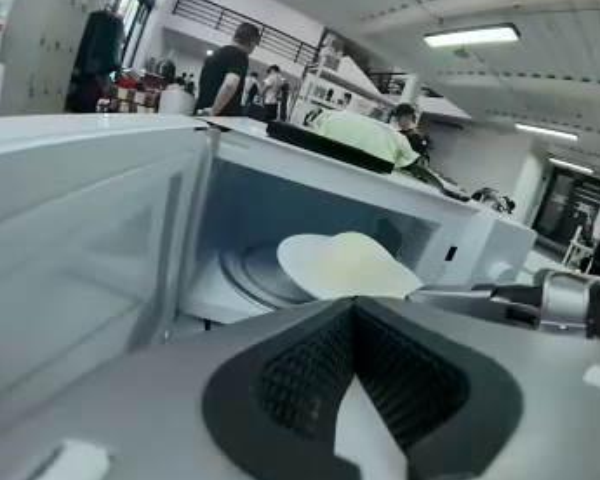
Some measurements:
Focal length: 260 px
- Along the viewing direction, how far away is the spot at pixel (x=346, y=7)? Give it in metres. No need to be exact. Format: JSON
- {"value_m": 2.6}
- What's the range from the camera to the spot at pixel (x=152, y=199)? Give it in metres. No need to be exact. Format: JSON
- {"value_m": 0.2}
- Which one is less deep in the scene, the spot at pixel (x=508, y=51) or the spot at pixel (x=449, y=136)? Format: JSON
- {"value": "spot at pixel (x=508, y=51)"}
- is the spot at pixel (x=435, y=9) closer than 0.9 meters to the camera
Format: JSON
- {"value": false}
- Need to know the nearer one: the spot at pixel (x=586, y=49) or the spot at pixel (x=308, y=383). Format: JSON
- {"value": "spot at pixel (x=308, y=383)"}
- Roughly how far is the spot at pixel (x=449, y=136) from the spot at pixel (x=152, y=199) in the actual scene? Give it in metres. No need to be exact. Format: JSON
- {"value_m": 5.9}
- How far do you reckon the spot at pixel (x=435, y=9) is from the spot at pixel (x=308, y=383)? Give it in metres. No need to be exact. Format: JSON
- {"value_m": 3.2}
